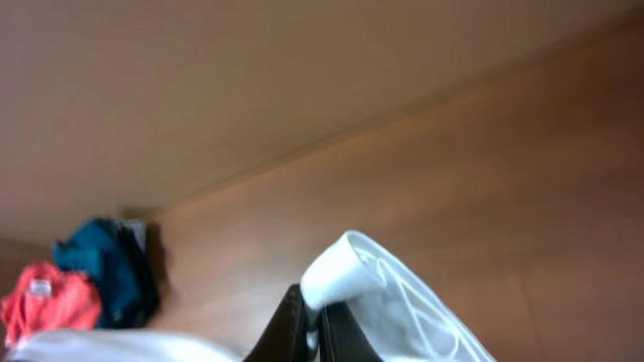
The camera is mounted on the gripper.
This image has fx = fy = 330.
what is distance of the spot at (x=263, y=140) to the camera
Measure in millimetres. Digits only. 585
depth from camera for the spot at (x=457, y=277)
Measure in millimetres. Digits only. 430
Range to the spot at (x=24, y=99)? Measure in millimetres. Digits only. 422
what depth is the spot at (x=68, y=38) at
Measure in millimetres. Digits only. 357
